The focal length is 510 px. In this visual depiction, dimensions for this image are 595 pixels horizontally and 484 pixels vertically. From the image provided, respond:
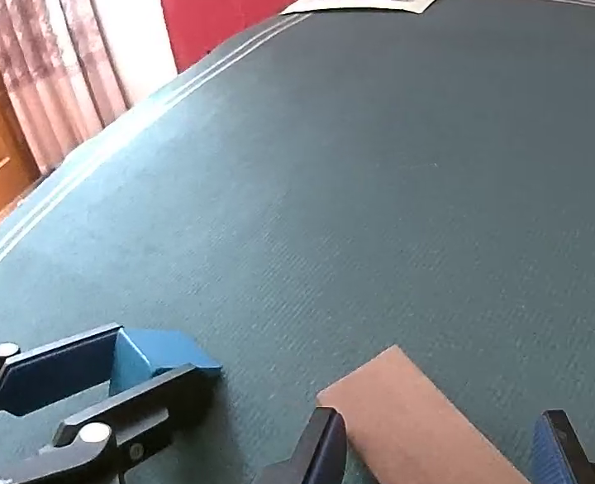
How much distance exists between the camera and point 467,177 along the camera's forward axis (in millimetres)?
203

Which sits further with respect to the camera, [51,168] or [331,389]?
[51,168]

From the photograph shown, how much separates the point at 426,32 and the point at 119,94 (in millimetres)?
1916

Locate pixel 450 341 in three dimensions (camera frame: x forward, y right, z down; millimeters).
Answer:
(148, 46, 30)

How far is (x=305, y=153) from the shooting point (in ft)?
0.821

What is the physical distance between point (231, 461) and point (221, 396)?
0.077ft

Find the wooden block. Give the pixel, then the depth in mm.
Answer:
(430, 456), 111 mm

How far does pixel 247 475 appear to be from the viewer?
0.135 meters

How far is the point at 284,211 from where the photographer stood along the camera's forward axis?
22.0 cm

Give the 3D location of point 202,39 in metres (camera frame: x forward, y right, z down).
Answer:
(0.787, -0.171, -0.328)

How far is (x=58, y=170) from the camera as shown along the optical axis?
0.338m

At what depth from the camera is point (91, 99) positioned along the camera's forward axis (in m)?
2.062

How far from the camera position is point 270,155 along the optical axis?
25.8 centimetres

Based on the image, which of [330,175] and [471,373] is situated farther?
[330,175]

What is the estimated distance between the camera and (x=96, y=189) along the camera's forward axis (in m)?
0.295

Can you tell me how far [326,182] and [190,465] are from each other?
0.436 ft

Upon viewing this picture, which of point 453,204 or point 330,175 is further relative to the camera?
point 330,175

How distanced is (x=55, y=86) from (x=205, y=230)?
2.209 metres
